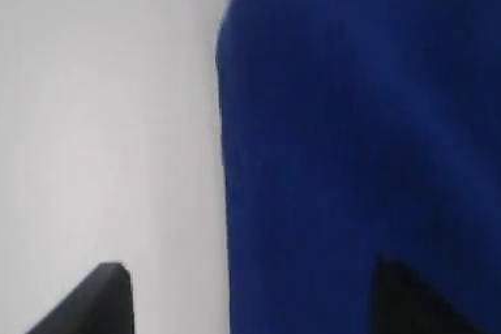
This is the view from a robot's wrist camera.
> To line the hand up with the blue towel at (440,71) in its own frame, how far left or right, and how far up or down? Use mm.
right: 53 millimeters, up: 27 millimeters
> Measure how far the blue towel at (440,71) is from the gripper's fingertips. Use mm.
93 millimeters
